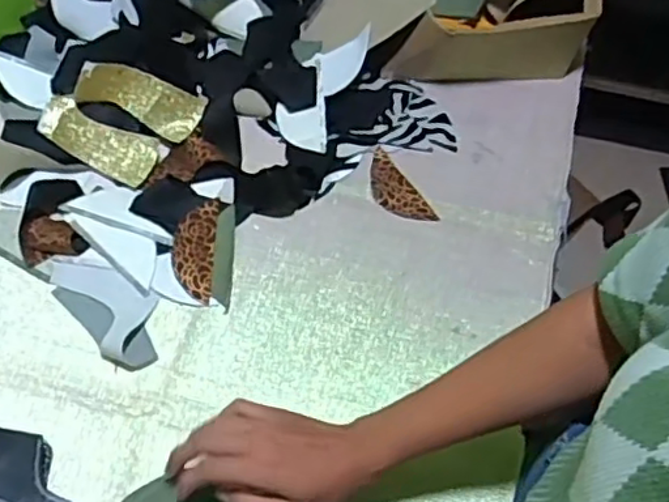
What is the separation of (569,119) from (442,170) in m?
0.166

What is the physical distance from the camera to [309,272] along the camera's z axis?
735 millimetres

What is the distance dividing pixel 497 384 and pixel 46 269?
441 mm

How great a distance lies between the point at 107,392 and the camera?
0.667m

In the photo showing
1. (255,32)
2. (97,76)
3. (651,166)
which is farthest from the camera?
(651,166)

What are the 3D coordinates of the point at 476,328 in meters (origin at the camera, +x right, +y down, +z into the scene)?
(0.135, 0.074, 0.725)

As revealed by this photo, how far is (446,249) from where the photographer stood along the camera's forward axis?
76.4cm

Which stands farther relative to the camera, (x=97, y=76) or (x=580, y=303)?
(x=97, y=76)

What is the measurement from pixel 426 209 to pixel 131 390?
0.338 metres

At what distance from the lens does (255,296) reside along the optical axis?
0.718m

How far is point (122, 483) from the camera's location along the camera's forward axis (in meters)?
0.638

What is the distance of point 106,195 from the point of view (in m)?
0.745

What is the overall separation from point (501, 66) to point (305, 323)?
353mm

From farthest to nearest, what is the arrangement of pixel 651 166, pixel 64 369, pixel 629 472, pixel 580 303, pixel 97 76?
pixel 651 166
pixel 97 76
pixel 64 369
pixel 580 303
pixel 629 472

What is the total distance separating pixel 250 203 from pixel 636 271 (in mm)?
415

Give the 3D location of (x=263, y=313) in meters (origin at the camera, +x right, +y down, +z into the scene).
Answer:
(-0.067, 0.059, 0.711)

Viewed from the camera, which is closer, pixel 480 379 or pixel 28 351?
pixel 480 379

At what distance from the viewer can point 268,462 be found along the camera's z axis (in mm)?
546

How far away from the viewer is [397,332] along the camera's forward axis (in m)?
0.718

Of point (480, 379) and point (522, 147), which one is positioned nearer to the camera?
point (480, 379)

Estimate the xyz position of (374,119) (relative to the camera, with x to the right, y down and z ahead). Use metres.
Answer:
(0.043, -0.140, 0.809)

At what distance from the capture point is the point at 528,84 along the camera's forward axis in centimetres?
85.2

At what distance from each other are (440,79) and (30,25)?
45.5 cm
